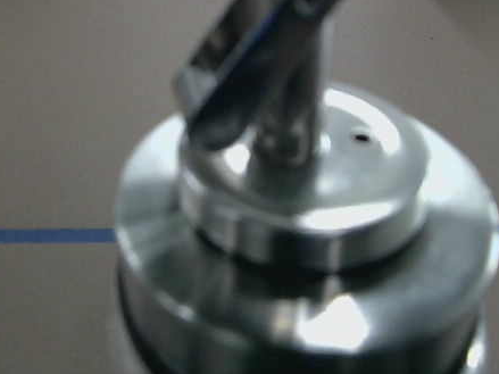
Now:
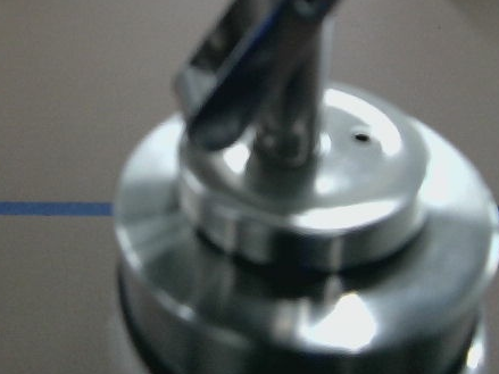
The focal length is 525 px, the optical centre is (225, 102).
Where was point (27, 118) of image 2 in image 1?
[19, 141]
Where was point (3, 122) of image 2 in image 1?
out of view
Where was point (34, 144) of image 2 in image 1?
[26, 168]
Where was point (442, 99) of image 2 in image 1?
[435, 113]
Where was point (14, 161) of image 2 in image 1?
[6, 187]
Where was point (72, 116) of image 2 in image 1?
[64, 138]
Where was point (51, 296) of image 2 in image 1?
[43, 327]
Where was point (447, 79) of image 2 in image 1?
[440, 91]
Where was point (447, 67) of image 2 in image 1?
[440, 79]
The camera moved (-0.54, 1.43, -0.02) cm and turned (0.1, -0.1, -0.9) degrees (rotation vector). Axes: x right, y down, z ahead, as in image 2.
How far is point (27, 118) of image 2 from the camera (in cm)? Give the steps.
Match in image 1: (19, 141)
Lens distortion: small
Without the rotation = (19, 141) rotated by (-0.1, 0.1, 0.9) degrees = (19, 139)
Shift in y = 139 - 118 = 21 px
Pixels from centre = 139 - 102 = 37 px
Depth = (focal length * move down - pixels from centre * move ahead) / shift = (525 * 1.43 - 37 * (-0.02)) / 21 = (750.75 - (-0.74)) / 21 = 751.49 / 21 = 35.8 cm
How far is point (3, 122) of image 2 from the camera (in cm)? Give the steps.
Match in image 1: out of view, so can't triangulate
Depth by eye ~ 35.8 cm
